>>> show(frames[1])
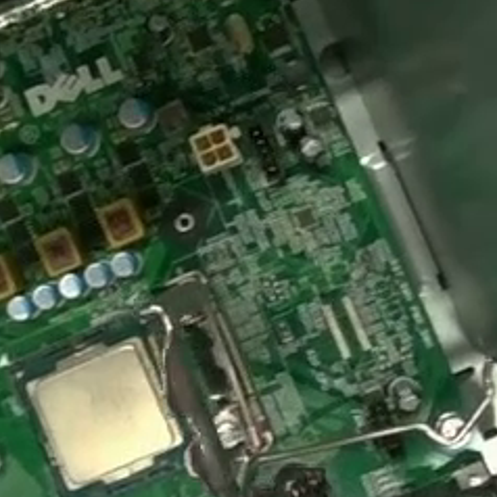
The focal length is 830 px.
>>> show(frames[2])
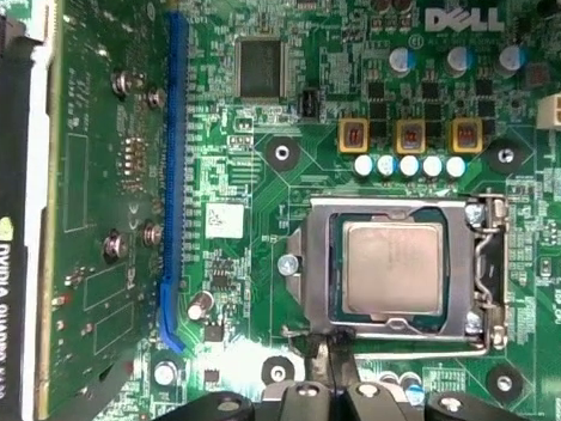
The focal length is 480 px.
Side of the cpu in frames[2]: right.
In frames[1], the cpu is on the left.
